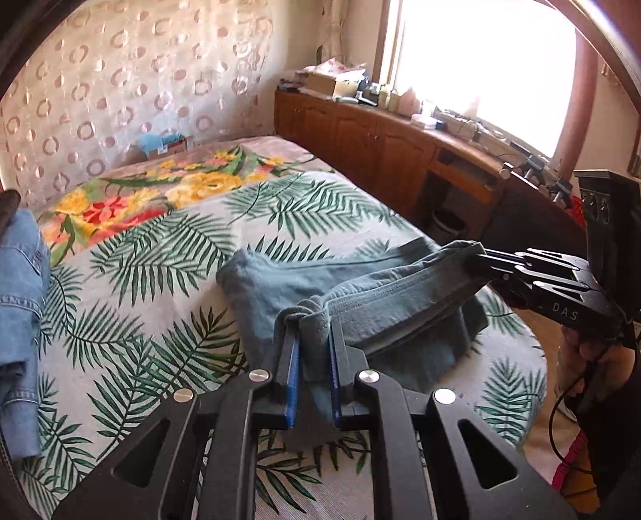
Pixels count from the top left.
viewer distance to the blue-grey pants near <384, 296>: 6 inches
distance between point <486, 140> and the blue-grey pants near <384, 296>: 57 inches
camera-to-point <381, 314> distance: 5 inches
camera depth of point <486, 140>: 39 inches
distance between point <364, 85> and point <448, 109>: 24 inches
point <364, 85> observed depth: 54 inches
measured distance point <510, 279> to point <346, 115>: 59 inches
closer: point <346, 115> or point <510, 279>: point <510, 279>
